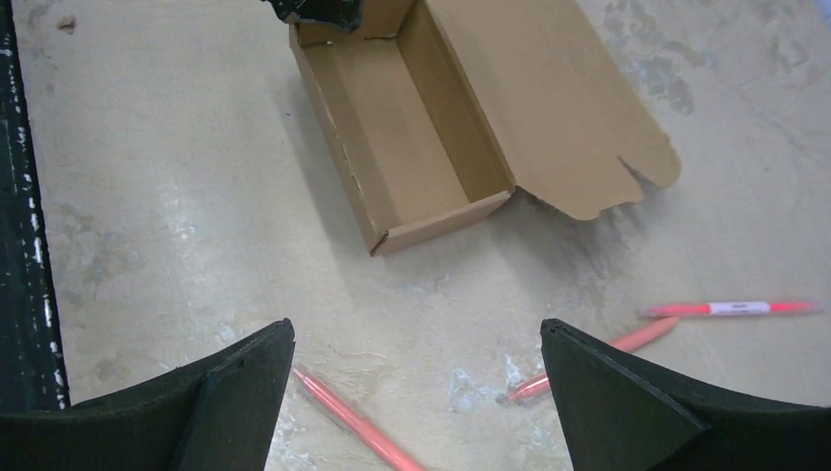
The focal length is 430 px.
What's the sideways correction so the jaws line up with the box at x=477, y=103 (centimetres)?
4.1 centimeters to the right, approximately.
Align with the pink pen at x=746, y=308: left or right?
Right, I think.
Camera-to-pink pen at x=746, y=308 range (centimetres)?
It's about 32.0 centimeters away.
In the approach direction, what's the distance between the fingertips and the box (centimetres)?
About 20.0 centimeters, forward only.
